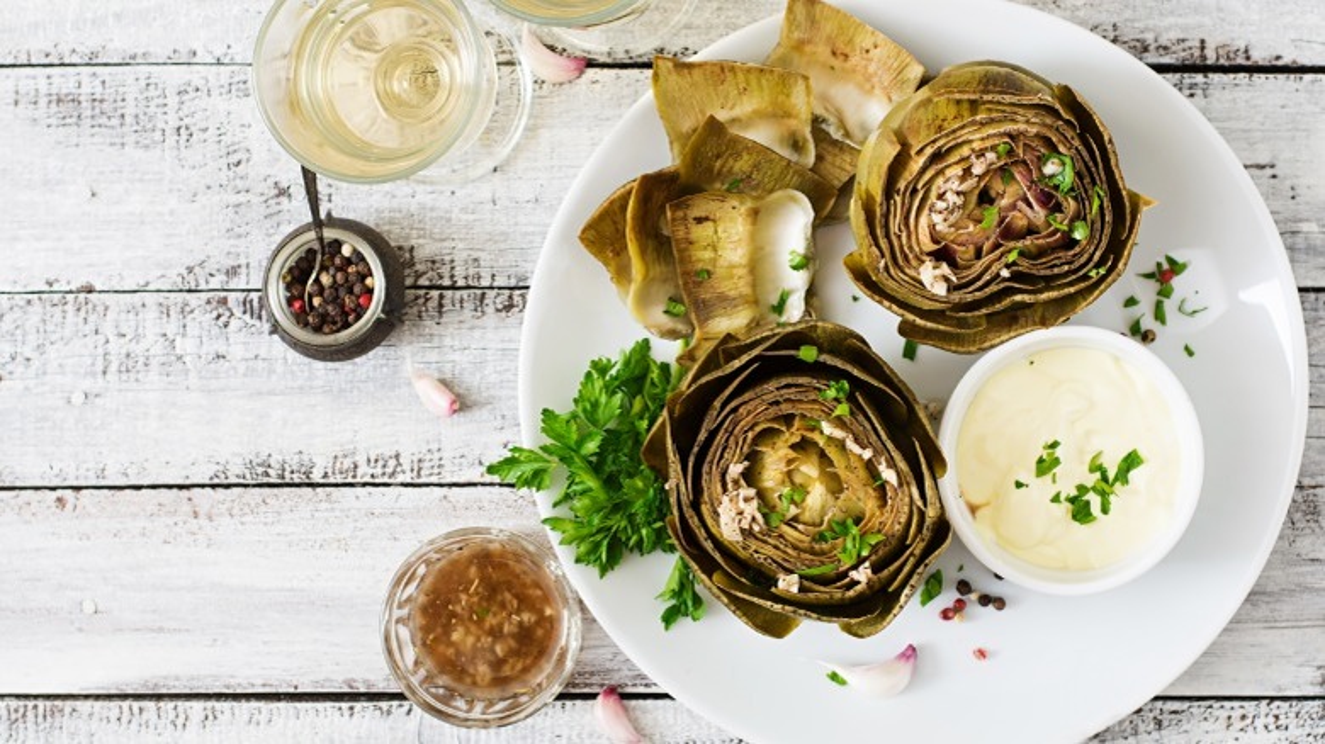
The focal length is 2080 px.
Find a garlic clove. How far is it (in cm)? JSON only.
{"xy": [880, 675], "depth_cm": 65.6}
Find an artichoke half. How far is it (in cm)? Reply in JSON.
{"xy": [800, 481], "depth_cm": 61.7}
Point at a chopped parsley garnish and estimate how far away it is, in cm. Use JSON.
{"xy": [605, 466], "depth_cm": 64.3}
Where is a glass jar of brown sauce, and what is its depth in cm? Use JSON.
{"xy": [481, 627], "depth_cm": 69.0}
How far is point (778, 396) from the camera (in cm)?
61.3
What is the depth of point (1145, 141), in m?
0.646
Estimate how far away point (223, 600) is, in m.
0.714
